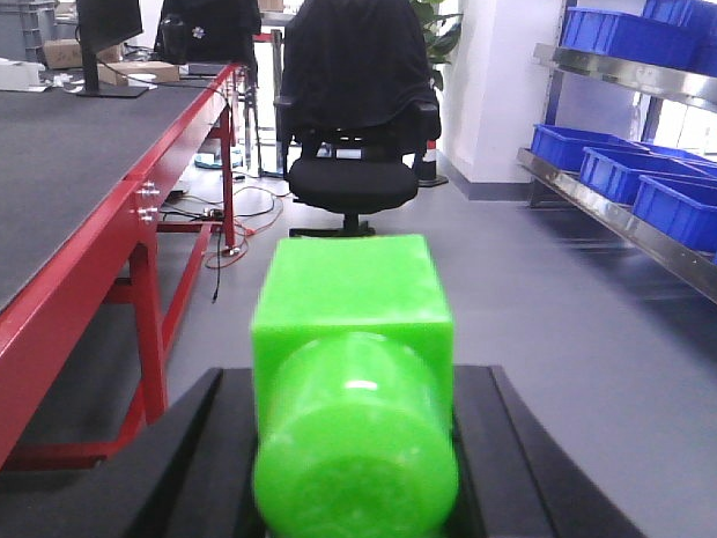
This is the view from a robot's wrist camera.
1. Let me know the depth of the bright green block near [353, 338]. (Unit: mm)
88 mm
2. Give me the depth of point [332, 75]. (Unit: mm)
2237 mm
3. the depth at point [228, 219]? (Unit: mm)
2375 mm
4. Estimate how far from the lens the conveyor near [58, 186] is. (Unit: mm)
975 mm
5. Report the depth value at point [415, 275]. (Unit: mm)
101 mm
6. Could you estimate how far point [404, 14] is from the camera? (Unit: mm)
2222 mm
